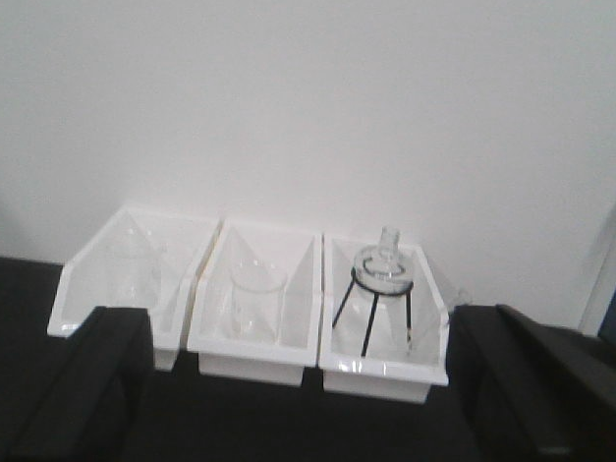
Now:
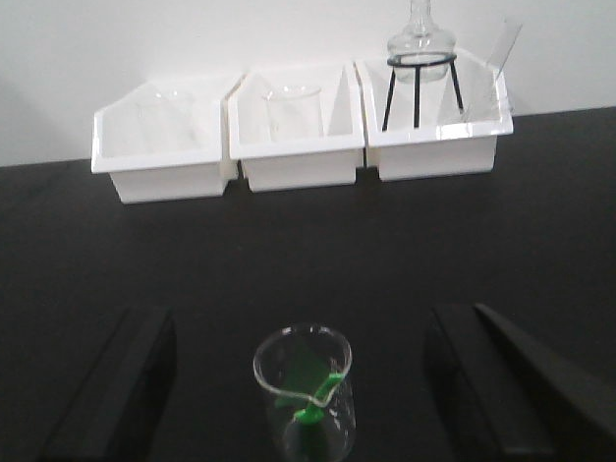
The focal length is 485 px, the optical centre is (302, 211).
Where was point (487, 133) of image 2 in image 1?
[424, 379]
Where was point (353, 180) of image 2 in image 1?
[298, 383]
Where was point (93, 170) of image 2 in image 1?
[49, 332]
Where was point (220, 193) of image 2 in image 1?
[170, 369]
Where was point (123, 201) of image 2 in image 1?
hidden
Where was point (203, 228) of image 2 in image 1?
[144, 422]
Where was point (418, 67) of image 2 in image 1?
[376, 294]
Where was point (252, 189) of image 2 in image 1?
[201, 371]
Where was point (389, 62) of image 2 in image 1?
[353, 278]
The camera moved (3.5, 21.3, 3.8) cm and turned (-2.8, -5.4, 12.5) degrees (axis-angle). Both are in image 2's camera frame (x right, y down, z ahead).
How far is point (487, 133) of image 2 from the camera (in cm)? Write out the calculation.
In image 1: (424, 379)
Lens distortion: small
With the camera's turn undone = (424, 379) rotated by (2.8, 5.4, -12.5) degrees = (503, 322)
Disparity in y = 322 − 133 = 189 px
Pixels from centre = 322 − 211 = 111 px
Depth = (focal length × move down − pixels from centre × move ahead) ÷ disparity = (485 × 21.3 − 111 × 3.8) ÷ 189 = (10330.5 − 421.8) ÷ 189 = 9908.7 ÷ 189 = 52.4 cm
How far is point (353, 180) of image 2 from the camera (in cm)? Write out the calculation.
In image 1: (298, 383)
Lens distortion: small
With the camera's turn undone = (298, 383) rotated by (2.8, 5.4, -12.5) degrees = (378, 350)
Disparity in y = 350 − 180 = 170 px
Pixels from centre = 350 − 211 = 139 px
Depth = (focal length × move down − pixels from centre × move ahead) ÷ disparity = (485 × 21.3 − 139 × 3.8) ÷ 170 = (10330.5 − 528.2) ÷ 170 = 9802.3 ÷ 170 = 57.7 cm
